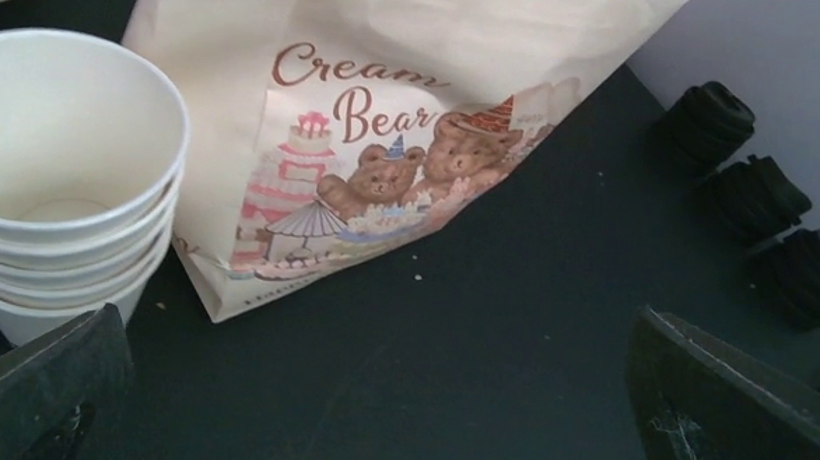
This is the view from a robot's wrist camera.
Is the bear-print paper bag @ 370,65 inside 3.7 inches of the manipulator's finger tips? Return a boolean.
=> False
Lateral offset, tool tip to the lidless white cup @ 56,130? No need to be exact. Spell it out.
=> Left: five inches
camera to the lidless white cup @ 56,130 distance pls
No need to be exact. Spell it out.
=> Nine inches
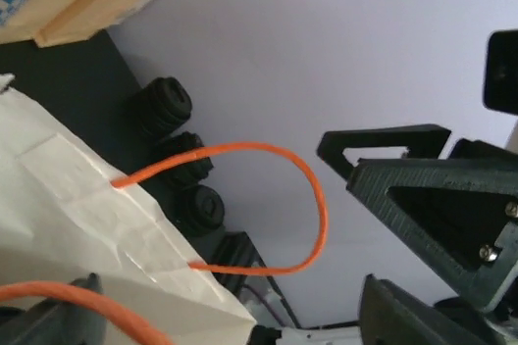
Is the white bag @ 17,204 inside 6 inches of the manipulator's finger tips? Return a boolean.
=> False
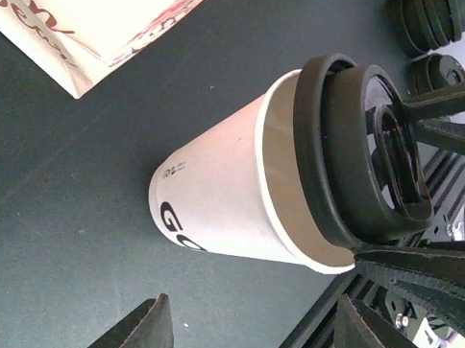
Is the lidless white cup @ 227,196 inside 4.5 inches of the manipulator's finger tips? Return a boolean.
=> True
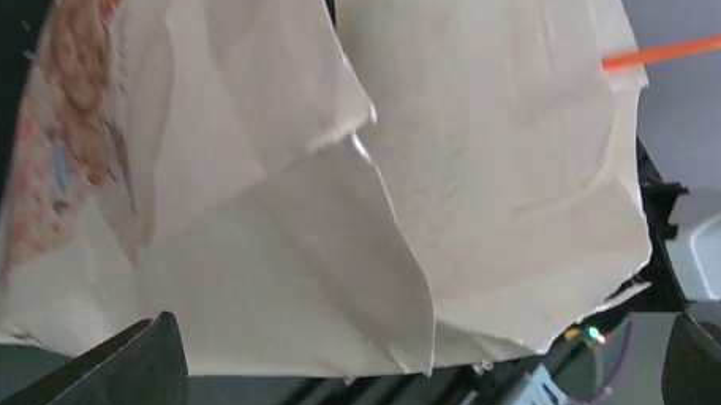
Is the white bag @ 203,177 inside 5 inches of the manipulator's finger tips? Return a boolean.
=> True
